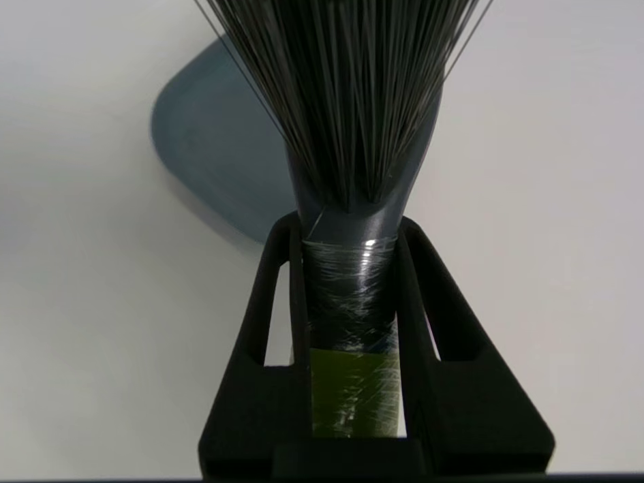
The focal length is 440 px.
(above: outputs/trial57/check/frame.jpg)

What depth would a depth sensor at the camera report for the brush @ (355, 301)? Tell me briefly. Looks like 10.6 cm.
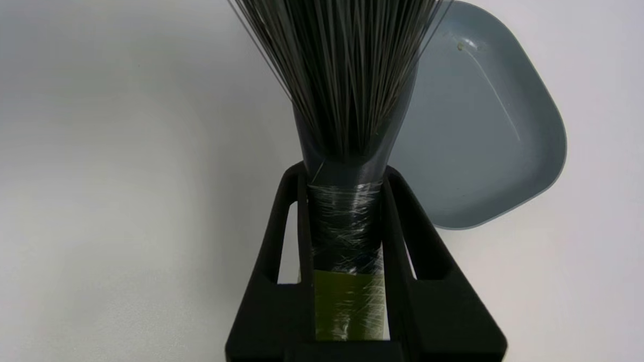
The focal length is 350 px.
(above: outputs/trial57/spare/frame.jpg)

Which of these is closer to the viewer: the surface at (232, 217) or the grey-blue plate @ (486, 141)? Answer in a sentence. The nearer one is the surface at (232, 217).
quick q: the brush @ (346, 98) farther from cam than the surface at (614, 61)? No
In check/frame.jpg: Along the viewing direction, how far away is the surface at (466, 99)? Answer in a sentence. The depth is 31.4 cm.
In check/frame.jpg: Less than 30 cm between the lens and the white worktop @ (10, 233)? Yes
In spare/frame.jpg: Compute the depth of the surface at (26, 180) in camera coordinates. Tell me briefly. Depth: 16.0 cm.
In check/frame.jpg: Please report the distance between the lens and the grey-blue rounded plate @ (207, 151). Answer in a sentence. Its depth is about 26.6 cm.
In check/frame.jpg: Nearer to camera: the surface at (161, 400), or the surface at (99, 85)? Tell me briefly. The surface at (161, 400), by the look of it.
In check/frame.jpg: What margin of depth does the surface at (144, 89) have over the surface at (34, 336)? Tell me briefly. by 4.9 cm
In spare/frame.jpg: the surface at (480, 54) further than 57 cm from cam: No
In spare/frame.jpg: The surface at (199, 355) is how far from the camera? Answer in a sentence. I'd estimate 15.9 cm.
